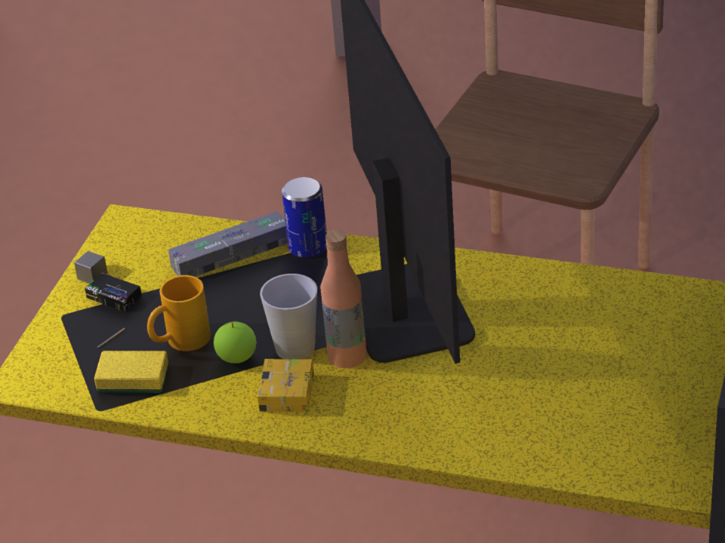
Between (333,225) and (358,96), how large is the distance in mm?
1749

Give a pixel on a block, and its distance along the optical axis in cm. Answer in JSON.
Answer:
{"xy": [90, 266], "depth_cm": 307.1}

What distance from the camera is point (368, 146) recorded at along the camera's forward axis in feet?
9.789

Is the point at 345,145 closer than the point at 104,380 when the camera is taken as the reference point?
No

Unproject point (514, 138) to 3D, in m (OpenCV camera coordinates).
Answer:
(0.335, -0.293, 4.150)

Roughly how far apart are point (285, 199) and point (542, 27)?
2.510 metres

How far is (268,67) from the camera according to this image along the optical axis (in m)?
5.333

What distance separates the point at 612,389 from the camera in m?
2.804

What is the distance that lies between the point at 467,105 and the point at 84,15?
1782mm

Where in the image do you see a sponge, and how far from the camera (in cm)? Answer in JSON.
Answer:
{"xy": [131, 372], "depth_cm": 286.4}

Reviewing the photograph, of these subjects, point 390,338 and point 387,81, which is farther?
point 390,338

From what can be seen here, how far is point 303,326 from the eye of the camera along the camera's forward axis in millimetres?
2859

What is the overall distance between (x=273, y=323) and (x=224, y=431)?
0.609 ft

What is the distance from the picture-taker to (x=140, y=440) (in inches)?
162.94

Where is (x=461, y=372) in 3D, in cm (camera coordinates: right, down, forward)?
(14.9, 15.4, 285.7)

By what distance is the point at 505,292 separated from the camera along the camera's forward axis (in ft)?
9.853

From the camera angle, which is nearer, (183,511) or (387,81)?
(387,81)

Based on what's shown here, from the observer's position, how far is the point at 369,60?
9.254 feet

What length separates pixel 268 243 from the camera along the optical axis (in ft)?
10.249
